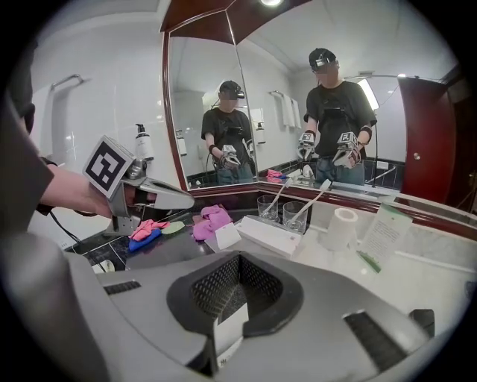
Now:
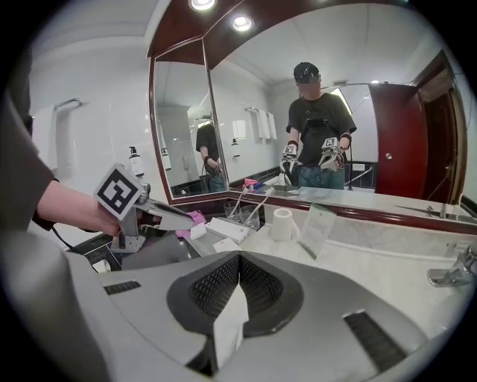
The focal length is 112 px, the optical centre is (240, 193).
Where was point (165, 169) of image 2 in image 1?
[180, 155]
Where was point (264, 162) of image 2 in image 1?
[287, 152]
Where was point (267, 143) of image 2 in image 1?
[291, 132]
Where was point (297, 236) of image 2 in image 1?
[355, 244]
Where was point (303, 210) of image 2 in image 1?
[368, 211]
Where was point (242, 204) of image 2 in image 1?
[281, 200]
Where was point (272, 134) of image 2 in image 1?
[296, 122]
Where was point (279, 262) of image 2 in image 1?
on the gripper
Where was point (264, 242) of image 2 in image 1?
[317, 251]
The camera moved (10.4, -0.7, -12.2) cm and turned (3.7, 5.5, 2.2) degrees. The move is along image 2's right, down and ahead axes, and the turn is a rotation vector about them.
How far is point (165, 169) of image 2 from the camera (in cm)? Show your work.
Same point in image 1: (180, 155)
Lens distortion: too large to triangulate
Estimated depth ≈ 61.0 cm
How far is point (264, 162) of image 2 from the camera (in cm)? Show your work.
Same point in image 1: (287, 152)
Lens distortion: small
With the camera's turn undone = (287, 152) rotated by (-3.7, -5.5, -2.2) degrees = (273, 160)
Shift in x = 273 − 264 = 9 px, too small to triangulate
Estimated depth ≈ 141.8 cm
